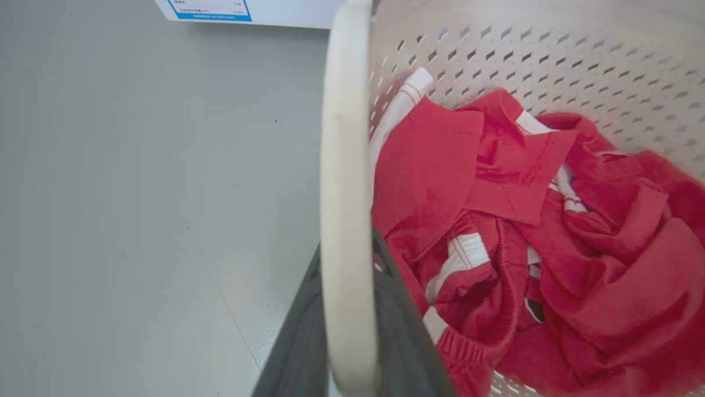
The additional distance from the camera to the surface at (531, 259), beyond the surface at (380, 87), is 3.7 cm.
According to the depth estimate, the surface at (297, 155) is 24.6 cm from the camera.
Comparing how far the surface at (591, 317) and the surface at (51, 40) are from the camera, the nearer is the surface at (591, 317).
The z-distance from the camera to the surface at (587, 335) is 18.3 cm.
